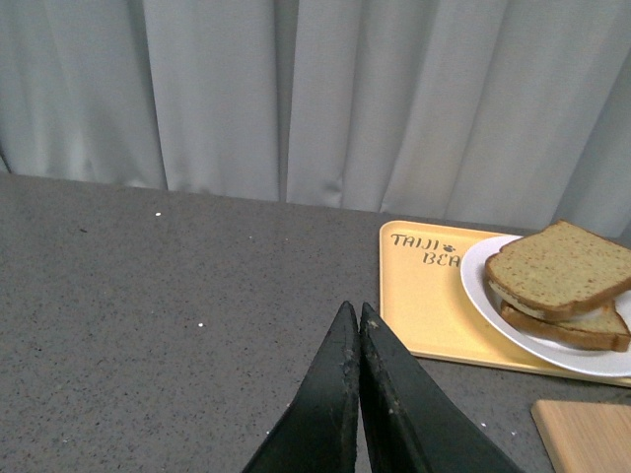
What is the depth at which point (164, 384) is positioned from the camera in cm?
34.2

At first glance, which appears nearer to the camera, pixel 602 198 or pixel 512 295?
pixel 512 295

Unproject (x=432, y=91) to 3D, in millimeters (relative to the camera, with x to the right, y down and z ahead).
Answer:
(144, -185, 480)

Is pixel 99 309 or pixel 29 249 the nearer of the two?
pixel 99 309

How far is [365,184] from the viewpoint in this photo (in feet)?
1.902

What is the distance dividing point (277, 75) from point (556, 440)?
48.7 centimetres

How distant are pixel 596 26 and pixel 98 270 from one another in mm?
626

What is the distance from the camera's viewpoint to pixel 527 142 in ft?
1.698

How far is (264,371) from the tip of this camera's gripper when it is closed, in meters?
0.284

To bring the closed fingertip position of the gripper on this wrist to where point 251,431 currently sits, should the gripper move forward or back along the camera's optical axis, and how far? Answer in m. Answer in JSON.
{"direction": "forward", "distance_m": 0.213}

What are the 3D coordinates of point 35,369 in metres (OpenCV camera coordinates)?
(-0.248, 0.112, 0.346)

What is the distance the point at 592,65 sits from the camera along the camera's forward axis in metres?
0.453

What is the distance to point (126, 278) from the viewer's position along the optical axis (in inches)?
17.66

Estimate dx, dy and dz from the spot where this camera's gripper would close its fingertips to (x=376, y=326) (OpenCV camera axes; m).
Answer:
(0.003, 0.000, -0.016)

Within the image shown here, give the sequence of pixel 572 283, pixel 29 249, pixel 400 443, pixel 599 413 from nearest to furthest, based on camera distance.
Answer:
pixel 400 443 < pixel 599 413 < pixel 572 283 < pixel 29 249

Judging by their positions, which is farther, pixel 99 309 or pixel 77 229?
pixel 77 229

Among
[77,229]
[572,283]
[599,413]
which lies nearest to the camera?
[599,413]

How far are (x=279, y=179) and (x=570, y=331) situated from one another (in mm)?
411

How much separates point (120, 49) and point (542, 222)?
2.078 ft

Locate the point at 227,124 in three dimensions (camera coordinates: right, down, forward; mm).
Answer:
(-120, -161, 536)

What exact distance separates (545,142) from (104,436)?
0.586 metres

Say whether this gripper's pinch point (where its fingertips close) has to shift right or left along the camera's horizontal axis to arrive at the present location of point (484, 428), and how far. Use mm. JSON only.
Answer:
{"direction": "right", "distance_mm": 135}

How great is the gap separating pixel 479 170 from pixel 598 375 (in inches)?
11.86

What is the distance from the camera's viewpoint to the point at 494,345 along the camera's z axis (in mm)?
406

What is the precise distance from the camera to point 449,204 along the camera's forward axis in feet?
1.929

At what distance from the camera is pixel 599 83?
0.465 metres

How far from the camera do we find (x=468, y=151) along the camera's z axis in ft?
1.760
